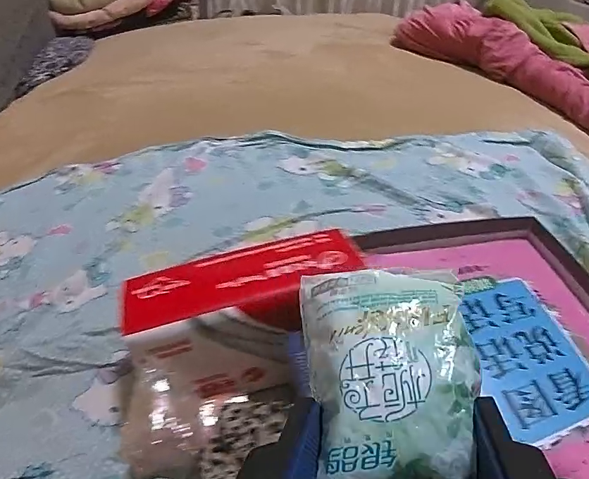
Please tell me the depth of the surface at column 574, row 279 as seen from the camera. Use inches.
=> 15 inches.
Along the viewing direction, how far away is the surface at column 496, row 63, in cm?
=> 94 centimetres.
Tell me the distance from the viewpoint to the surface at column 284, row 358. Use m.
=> 0.30 metres.
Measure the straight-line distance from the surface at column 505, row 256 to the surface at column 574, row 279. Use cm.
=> 8 centimetres.
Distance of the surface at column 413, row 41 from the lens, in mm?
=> 1128 millimetres.
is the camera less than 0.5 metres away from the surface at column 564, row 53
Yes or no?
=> No.
